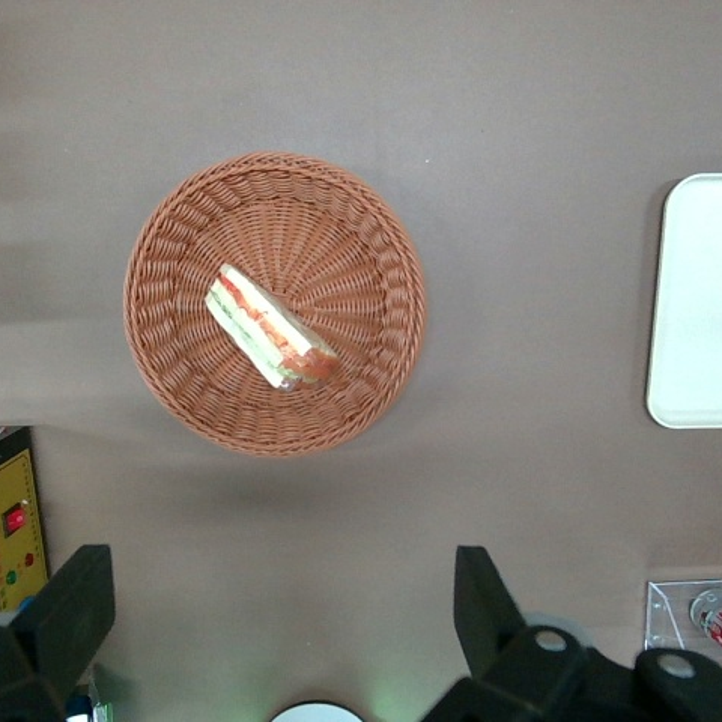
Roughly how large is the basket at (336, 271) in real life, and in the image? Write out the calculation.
Actual span ≈ 29.2 cm
Edges: (275, 152), (275, 455)
Span in the image = 455 − 152 = 303 px
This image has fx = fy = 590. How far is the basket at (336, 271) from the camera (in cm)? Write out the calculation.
Distance from the camera = focal length × actual span / span in the image = 590 × 29.2 / 303 = 56.9 cm
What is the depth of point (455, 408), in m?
0.636
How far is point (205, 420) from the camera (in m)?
0.596
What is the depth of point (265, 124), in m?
0.583
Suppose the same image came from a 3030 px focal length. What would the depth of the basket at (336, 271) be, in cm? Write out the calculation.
Distance from the camera = focal length × actual span / span in the image = 3030 × 29.2 / 303 = 292.0 cm
